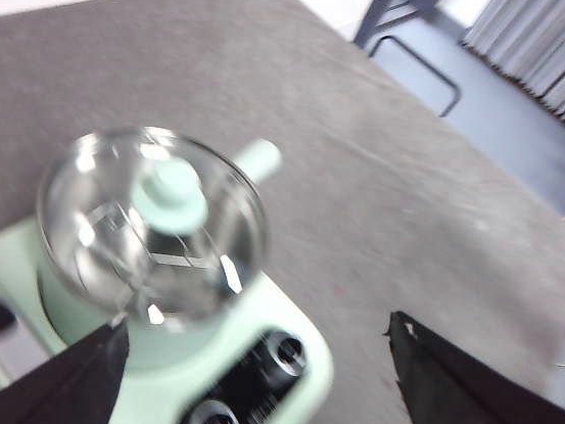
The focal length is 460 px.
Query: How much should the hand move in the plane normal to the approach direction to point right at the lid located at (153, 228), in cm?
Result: left by 7 centimeters / down by 5 centimeters
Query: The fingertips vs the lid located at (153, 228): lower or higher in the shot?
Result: lower
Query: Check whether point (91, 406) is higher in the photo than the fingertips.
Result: no
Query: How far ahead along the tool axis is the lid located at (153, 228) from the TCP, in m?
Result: 0.19 meters
